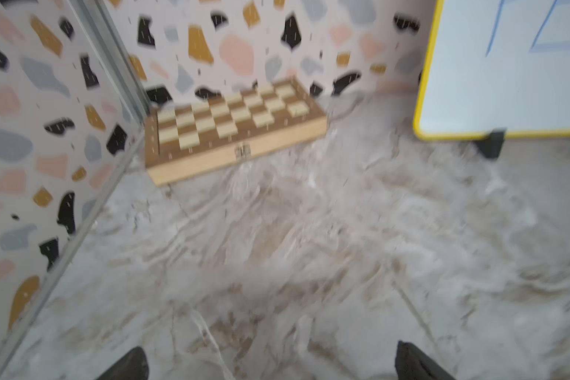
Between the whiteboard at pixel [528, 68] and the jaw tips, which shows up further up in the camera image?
The whiteboard at pixel [528, 68] is further up in the camera image.
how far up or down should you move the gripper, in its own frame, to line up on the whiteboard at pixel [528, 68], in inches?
Go 4.0 inches up.
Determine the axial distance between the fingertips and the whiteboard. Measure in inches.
I'd say 9.2 inches.
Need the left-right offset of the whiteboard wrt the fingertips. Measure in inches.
10.5 inches right to line up with the whiteboard.
